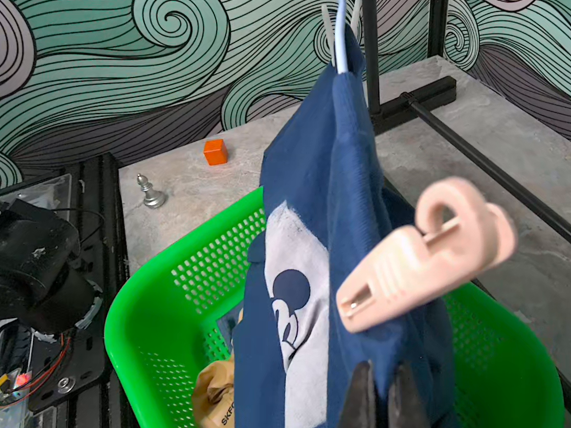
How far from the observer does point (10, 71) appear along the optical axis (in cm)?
62.0

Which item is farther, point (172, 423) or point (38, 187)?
point (38, 187)

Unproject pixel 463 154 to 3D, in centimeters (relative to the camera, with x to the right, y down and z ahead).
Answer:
(30.3, -9.4, 54.7)

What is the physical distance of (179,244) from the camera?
43.1 centimetres

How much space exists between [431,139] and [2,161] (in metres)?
0.71

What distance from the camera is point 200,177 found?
2.140ft

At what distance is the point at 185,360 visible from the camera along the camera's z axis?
0.43 meters

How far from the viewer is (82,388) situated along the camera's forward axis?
45.7 centimetres

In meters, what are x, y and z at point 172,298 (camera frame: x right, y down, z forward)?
(-0.114, 0.083, 0.435)

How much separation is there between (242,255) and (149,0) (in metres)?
0.41

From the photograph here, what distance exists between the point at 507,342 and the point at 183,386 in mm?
310

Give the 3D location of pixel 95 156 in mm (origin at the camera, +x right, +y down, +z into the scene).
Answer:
(-325, -101, 734)

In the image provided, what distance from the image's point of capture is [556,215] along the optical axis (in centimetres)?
42.5

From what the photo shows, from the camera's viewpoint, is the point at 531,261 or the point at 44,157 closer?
the point at 531,261

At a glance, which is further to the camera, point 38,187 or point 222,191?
point 38,187

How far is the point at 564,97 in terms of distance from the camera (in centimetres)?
51.8

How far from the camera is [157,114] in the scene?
28.04 inches

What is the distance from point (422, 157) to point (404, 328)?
1.767 ft

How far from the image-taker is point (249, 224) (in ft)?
1.47

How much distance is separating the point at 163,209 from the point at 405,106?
448 millimetres

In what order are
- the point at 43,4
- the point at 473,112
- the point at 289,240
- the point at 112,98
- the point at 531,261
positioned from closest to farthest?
the point at 289,240 < the point at 531,261 < the point at 43,4 < the point at 473,112 < the point at 112,98

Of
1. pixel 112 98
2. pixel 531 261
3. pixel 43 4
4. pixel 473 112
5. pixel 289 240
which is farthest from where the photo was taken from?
pixel 112 98

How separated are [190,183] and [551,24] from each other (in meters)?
0.67
